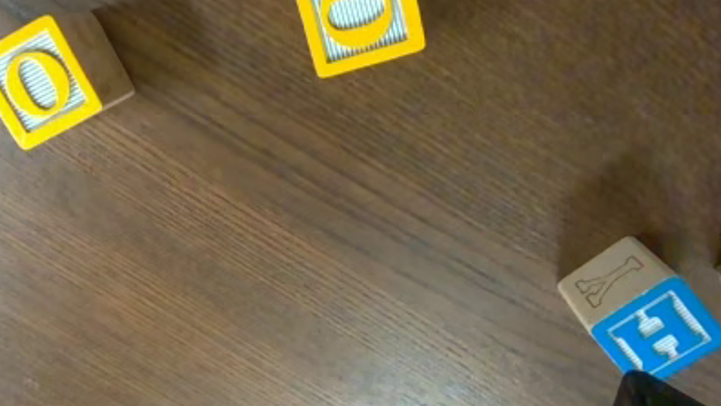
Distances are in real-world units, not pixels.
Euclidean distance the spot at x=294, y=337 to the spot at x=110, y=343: 74 mm
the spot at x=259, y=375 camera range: 230 mm
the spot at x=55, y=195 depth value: 203 mm
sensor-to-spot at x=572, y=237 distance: 214 mm
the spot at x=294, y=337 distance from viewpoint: 225 mm
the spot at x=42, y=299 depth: 217 mm
